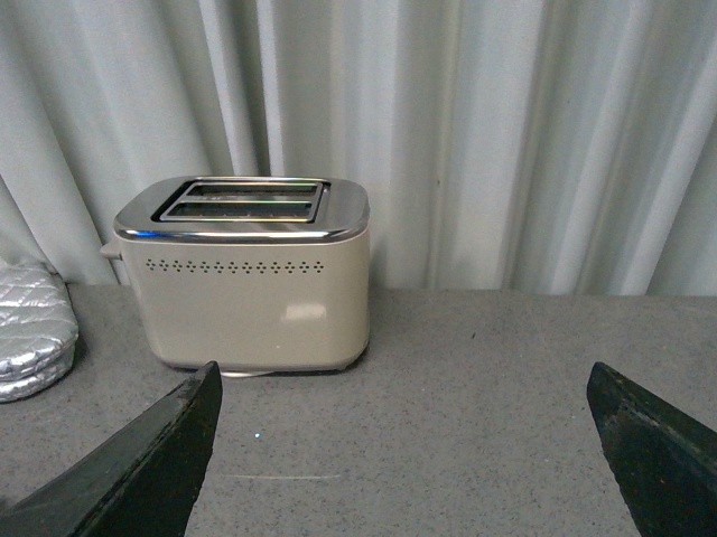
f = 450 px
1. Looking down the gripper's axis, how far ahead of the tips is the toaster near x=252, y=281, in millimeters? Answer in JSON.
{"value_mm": 288}
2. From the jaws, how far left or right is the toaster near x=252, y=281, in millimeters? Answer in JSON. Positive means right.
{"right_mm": -110}
